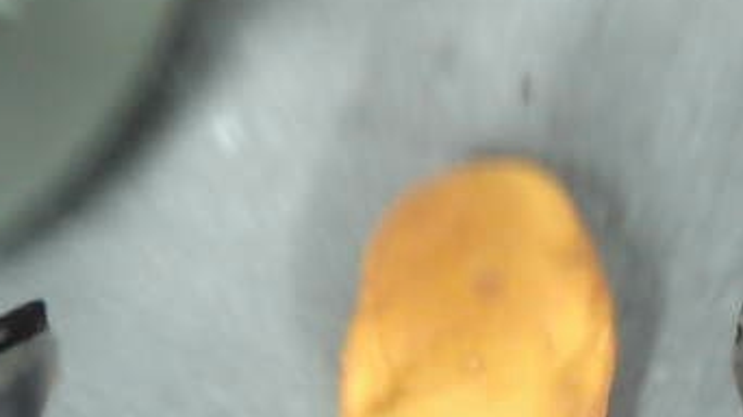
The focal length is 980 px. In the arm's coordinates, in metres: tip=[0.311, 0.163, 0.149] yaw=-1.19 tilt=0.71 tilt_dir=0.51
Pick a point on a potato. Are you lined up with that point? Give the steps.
Potato: at (481, 370)
Where the gripper would land, going straight down: (435, 377)
Error right in the image ≈ 0.009 m
Error up in the image ≈ 0.002 m
Image right, in the arm's axes = (cos(yaw), sin(yaw)) = (cos(-1.19), sin(-1.19)) = (0.372, -0.928)
Image up, in the arm's axes = (-sin(yaw), cos(yaw)) = (0.928, 0.372)
Move = error right * image right + error up * image up = 0.009 * (0.372, -0.928) + 0.002 * (0.928, 0.372) = (0.005, -0.008) m
Target = tip + move = (0.311, 0.163) + (0.005, -0.008) = (0.316, 0.155) m
Length of the move = sqrt(0.005^2 + (-0.008)^2) = 0.009 m
Lined up (within 0.02 m)? 0.009 < 0.02, so yes
